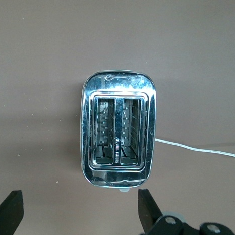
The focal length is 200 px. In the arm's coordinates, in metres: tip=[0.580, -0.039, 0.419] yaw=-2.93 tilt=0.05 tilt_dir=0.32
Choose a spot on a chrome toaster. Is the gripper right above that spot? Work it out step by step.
Chrome toaster: pixel (118, 136)
Where the gripper would land: (92, 136)
Error right in the picture ≈ 0.053 m
Error up in the picture ≈ 0.000 m
Picture right, in the arm's axes = (cos(yaw), sin(yaw)) = (cos(-2.93), sin(-2.93)) = (-0.978, -0.210)
Picture up, in the arm's axes = (-sin(yaw), cos(yaw)) = (0.210, -0.978)
Move = error right × picture right + error up × picture up = 0.053 × (-0.978, -0.210) + 0.000 × (0.210, -0.978) = (-0.052, -0.011) m
New position = tip + move = (0.580, -0.039) + (-0.052, -0.011) = (0.528, -0.050) m
Length of the move = √((-0.052)² + (-0.011)²) = 0.053 m
Lined up (within 0.02 m)? 0.053 ≥ 0.02, so no
